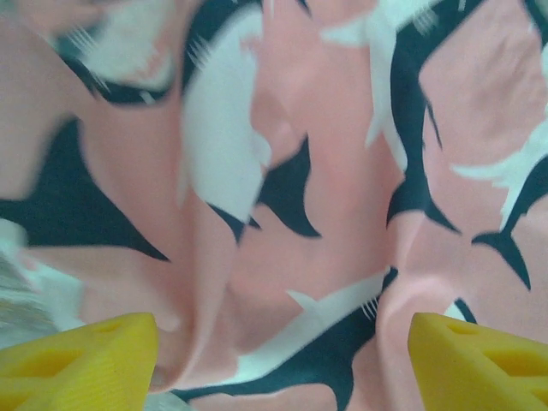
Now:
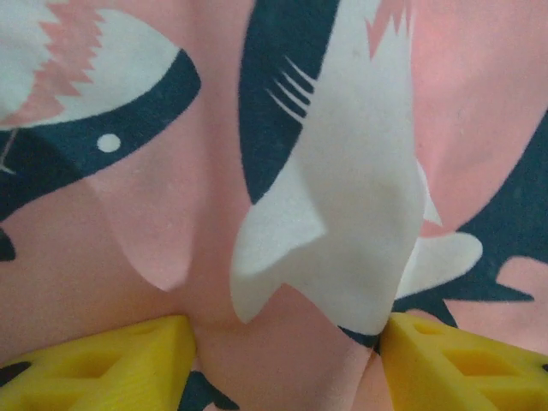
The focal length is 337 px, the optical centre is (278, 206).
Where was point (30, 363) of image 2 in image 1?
on the gripper
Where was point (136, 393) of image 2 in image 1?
on the gripper
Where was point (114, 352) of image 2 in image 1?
on the gripper
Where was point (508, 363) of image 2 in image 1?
on the gripper
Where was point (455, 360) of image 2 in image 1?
on the gripper
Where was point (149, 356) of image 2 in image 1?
on the gripper
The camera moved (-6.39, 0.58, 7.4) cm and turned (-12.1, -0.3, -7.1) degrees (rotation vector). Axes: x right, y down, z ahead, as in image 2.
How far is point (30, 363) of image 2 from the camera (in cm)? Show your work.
Same point in image 1: it moves with the camera, so can't triangulate
Estimated depth ≈ 6.4 cm
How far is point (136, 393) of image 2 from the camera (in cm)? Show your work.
Same point in image 1: it moves with the camera, so can't triangulate
Estimated depth ≈ 6.2 cm
